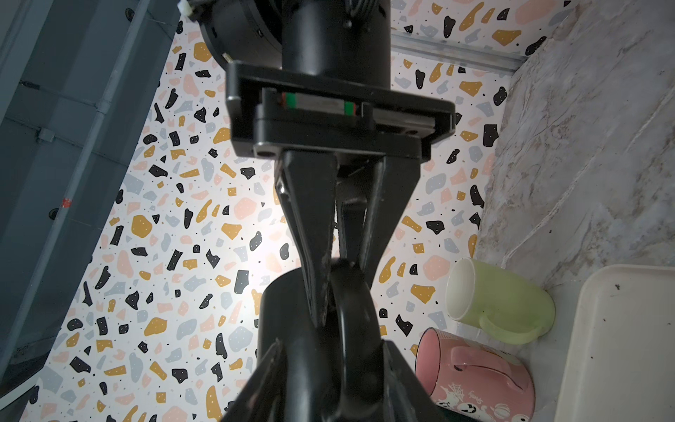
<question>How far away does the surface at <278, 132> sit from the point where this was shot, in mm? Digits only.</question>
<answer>85</answer>
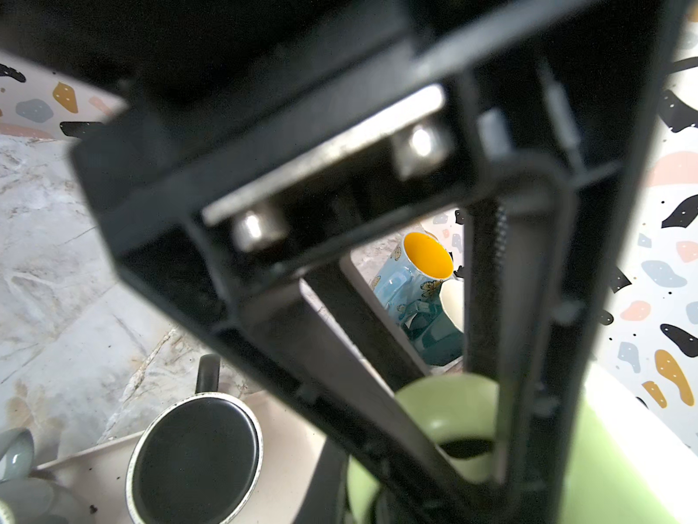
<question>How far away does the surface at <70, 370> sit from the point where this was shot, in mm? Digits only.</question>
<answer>281</answer>
